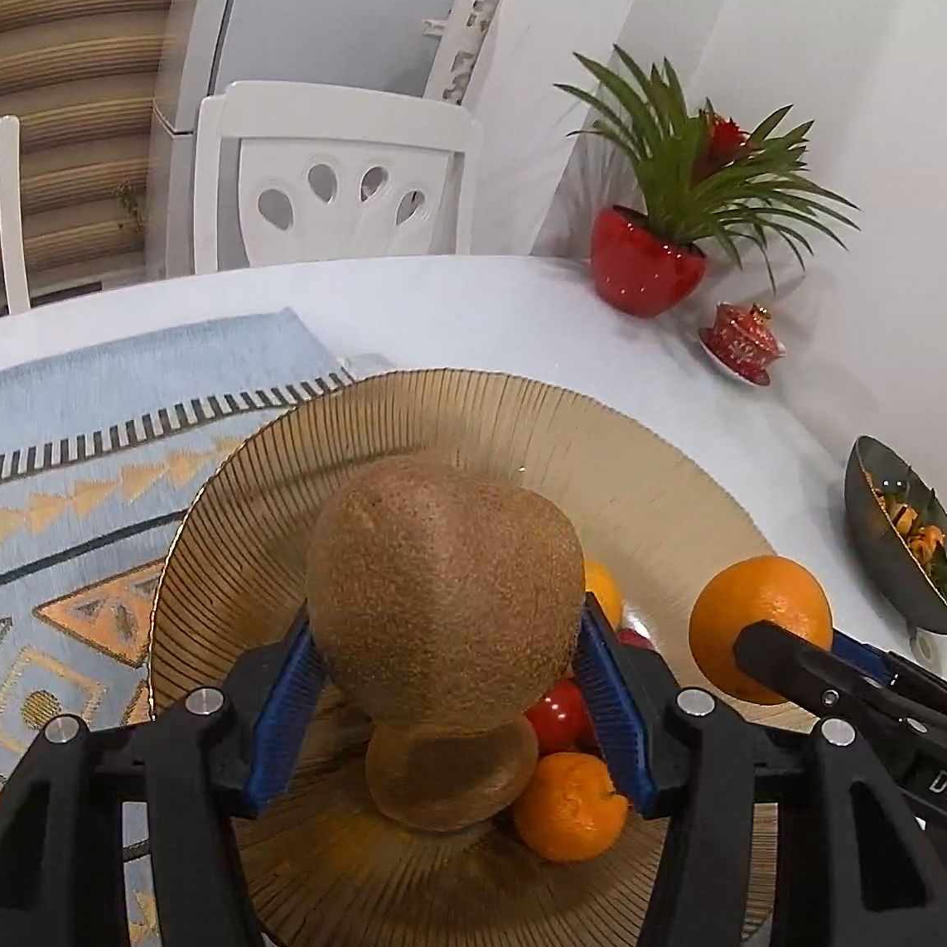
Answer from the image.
Q: If the camera faces along -z, as in OpenGL, which would have the larger z coordinate, the kiwi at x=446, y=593 or the tangerine at x=570, y=814?
A: The kiwi
Q: Does the red pot at x=644, y=275 come after or before the image centre in a right-to-left scan?
A: Before
Q: Is a small rightward camera yaw a good way to centre the bowl at x=878, y=544?
A: Yes
Q: Which side of the image is free of the red pot at x=644, y=275, right or left?
A: Left
